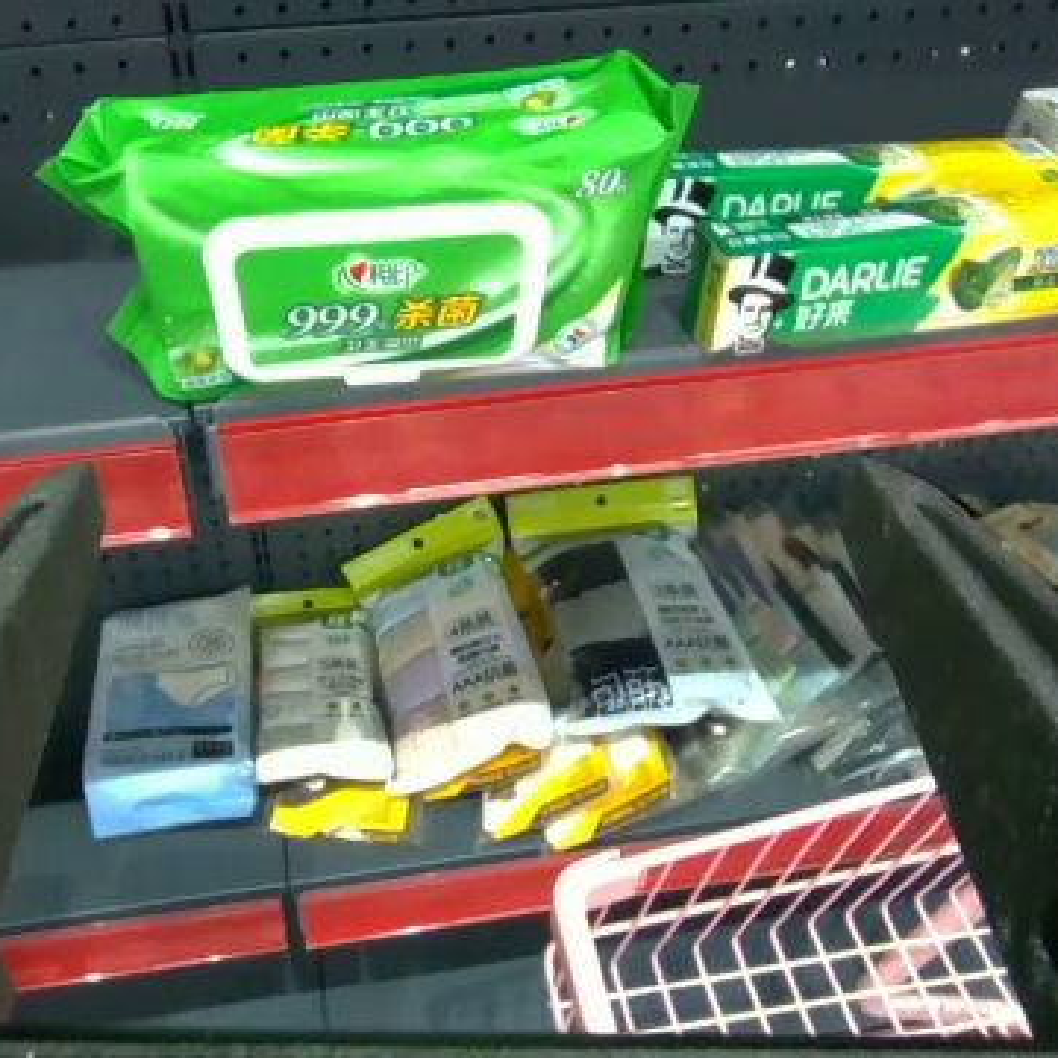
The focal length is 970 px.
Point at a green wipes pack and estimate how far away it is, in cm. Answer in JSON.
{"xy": [386, 224], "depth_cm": 31.7}
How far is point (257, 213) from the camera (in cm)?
31.3
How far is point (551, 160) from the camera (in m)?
0.317
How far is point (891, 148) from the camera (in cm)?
44.8
